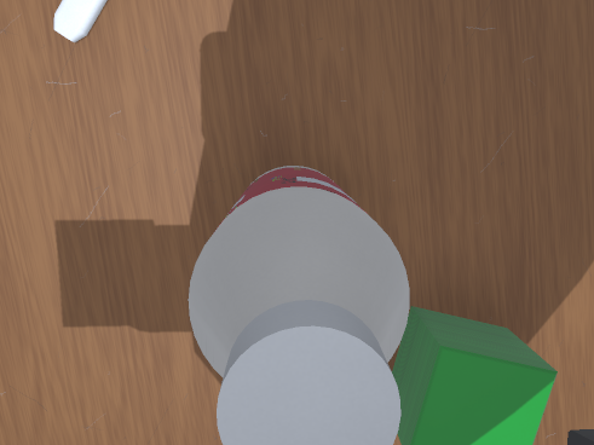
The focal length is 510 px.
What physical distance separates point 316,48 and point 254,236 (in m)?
0.156

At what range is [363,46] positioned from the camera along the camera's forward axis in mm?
249

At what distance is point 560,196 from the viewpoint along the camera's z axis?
0.264 metres

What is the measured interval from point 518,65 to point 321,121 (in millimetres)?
102

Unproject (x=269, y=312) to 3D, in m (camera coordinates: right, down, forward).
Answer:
(-0.005, 0.016, 0.092)

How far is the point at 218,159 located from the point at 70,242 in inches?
3.42

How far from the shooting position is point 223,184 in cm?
25.9

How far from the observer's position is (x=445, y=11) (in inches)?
9.73

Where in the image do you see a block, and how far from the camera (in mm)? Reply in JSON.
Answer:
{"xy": [468, 394], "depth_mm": 222}

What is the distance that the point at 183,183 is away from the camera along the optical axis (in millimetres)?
259

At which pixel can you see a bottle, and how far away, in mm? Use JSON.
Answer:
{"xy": [303, 354], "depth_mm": 81}

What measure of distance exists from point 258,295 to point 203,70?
174mm

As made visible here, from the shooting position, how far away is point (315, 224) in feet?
0.399

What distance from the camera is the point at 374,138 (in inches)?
10.11

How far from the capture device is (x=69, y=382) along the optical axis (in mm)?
275

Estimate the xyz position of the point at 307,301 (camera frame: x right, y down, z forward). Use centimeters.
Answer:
(0.2, 1.4, 9.3)
